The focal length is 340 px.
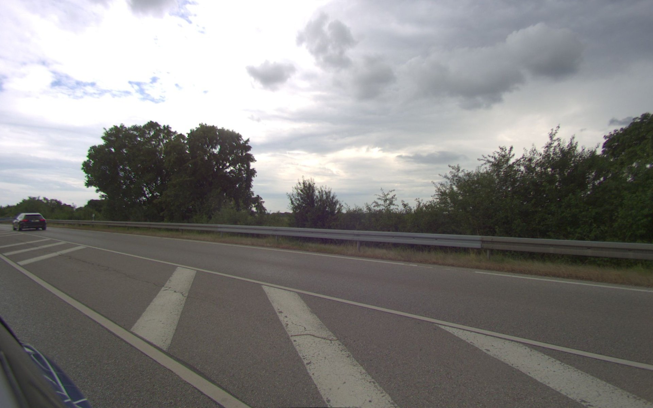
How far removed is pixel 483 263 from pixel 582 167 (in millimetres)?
3674

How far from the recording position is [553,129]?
9.23m

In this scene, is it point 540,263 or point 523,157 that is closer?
point 540,263

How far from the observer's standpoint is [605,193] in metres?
8.88

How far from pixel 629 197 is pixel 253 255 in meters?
9.86

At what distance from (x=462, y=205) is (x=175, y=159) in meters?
22.8

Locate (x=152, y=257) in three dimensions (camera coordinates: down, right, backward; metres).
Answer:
(1.70, -5.42, -10.87)

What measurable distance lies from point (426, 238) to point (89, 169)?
31851 mm

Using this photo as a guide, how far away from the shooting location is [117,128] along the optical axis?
30.6 meters

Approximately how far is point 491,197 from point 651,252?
3987 mm

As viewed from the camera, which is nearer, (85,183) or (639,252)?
(639,252)

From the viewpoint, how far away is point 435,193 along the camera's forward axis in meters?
14.0

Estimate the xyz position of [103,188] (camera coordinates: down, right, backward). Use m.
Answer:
(-1.24, -19.62, -30.60)

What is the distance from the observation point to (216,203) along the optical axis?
25443 millimetres

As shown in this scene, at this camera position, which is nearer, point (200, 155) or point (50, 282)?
point (50, 282)

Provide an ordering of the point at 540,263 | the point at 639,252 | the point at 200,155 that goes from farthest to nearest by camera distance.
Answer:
the point at 200,155
the point at 540,263
the point at 639,252

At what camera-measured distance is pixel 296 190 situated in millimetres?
14996

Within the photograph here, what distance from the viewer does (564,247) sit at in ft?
24.5

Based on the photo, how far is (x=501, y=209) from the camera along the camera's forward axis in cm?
994

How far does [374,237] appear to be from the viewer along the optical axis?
34.9 ft

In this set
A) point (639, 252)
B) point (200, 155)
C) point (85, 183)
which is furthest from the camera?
point (85, 183)

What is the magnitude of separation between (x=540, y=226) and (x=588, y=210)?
111 centimetres

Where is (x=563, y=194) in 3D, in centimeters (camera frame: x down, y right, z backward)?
(-20, 652, -915)
